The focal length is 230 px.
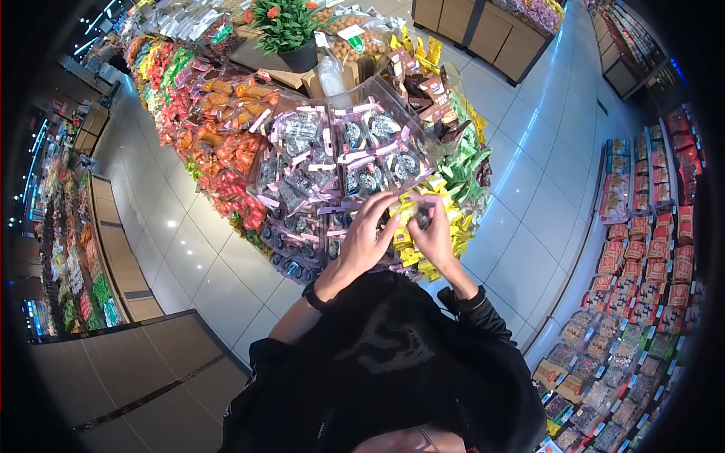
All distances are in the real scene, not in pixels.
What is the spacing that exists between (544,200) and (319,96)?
241.2 centimetres

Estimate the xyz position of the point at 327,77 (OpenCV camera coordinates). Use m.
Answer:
(-0.068, -0.311, 0.407)

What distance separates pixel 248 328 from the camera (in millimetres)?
1690

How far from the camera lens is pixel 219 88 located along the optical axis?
1.572 feet

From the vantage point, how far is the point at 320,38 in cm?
38.3

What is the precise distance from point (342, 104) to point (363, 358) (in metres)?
0.52

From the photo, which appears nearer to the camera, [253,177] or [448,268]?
[448,268]

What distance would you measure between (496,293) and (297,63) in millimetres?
1930

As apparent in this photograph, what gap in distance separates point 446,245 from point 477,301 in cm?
14.4

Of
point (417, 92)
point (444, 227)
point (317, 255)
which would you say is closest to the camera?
point (444, 227)

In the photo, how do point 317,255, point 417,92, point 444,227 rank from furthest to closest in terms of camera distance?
point 317,255 → point 417,92 → point 444,227

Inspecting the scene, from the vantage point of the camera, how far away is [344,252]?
15.44 inches

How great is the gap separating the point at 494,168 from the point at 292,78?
4.76 meters

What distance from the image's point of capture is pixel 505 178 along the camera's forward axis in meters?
4.33

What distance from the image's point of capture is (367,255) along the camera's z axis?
14.83 inches

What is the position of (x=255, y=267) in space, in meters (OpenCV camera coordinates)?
(-0.865, 0.347, 1.766)

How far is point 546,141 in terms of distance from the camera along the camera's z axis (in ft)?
5.51

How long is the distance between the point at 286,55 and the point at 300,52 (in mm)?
34

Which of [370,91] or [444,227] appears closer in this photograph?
[444,227]

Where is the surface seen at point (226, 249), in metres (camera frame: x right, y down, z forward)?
(-1.196, 0.212, 1.829)

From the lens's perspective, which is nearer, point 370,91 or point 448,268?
point 448,268

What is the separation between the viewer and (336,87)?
0.44 metres

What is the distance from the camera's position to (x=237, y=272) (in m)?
1.80
